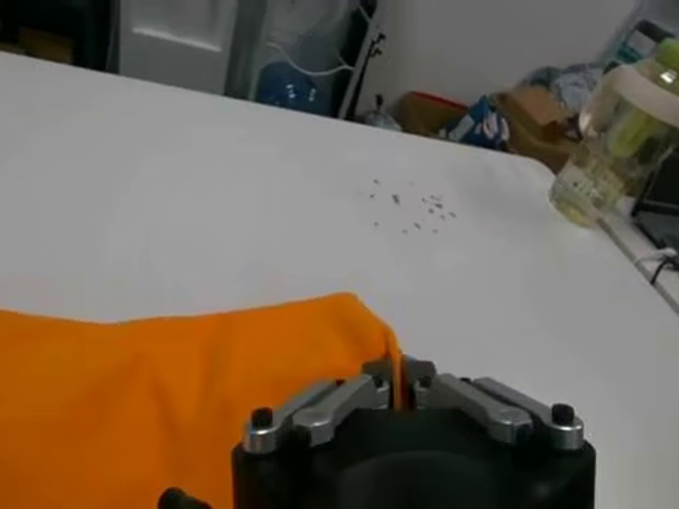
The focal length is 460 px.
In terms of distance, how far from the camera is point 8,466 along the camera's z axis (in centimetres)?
24.3

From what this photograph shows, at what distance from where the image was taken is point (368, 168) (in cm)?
51.4

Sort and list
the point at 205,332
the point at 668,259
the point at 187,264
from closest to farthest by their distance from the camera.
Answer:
the point at 205,332 < the point at 187,264 < the point at 668,259

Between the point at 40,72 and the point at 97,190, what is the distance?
0.17m

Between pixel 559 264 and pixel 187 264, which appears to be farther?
pixel 559 264

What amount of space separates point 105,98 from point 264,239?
0.707 feet

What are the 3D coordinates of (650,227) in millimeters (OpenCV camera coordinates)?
(461, -40, 636)

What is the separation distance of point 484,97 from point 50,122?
1928mm

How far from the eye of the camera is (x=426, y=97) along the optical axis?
2052 mm

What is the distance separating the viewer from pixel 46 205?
0.33 metres

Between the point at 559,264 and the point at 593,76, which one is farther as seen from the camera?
the point at 593,76

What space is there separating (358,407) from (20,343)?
182mm

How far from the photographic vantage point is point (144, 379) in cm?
25.1

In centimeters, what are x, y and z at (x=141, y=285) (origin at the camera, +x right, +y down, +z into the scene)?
(-12.9, 2.0, 30.8)

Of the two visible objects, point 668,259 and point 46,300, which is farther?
point 668,259

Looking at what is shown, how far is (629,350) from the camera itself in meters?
0.43

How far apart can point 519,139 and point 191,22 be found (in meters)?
1.38

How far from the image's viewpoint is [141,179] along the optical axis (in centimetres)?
37.9

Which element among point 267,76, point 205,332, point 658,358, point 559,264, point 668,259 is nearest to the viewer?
point 205,332

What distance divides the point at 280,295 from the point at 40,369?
0.15m

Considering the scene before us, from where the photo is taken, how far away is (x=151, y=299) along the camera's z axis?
303mm

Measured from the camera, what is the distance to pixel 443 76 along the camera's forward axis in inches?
79.85

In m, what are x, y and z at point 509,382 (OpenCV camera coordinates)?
(0.136, 0.102, 0.352)
